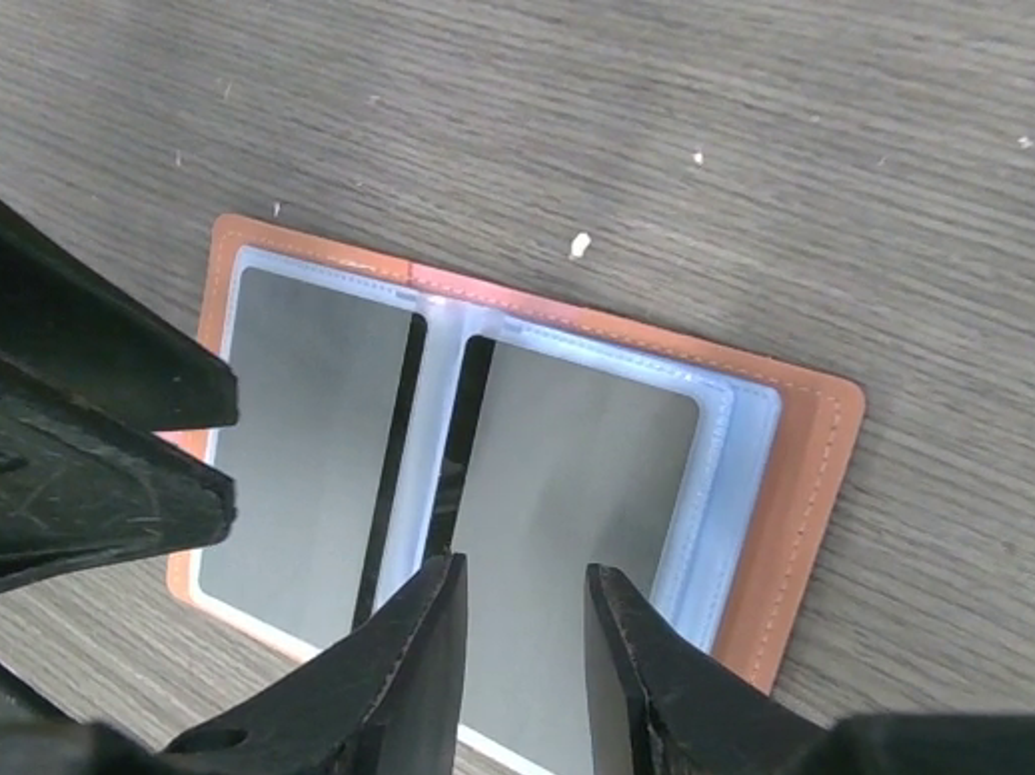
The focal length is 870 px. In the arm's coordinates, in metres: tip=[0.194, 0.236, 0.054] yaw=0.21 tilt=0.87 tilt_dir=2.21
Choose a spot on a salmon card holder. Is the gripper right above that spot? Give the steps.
Salmon card holder: pixel (490, 424)
Where the gripper would land: (600, 543)
Gap right in the picture ~ -0.023 m
Gap up in the picture ~ 0.025 m
Picture right, in the arm's axes = (cos(yaw), sin(yaw)) = (cos(0.21), sin(0.21)) = (0.978, 0.208)
Picture up, in the arm's axes = (-sin(yaw), cos(yaw)) = (-0.208, 0.978)
Move = gap right * picture right + gap up * picture up = -0.023 * (0.978, 0.208) + 0.025 * (-0.208, 0.978) = (-0.028, 0.020) m
New position = tip + move = (0.194, 0.236) + (-0.028, 0.020) = (0.166, 0.256) m
Length of the move = sqrt((-0.028)**2 + 0.020**2) = 0.034 m
Lined up (within 0.02 m)? 0.034 >= 0.02, so no
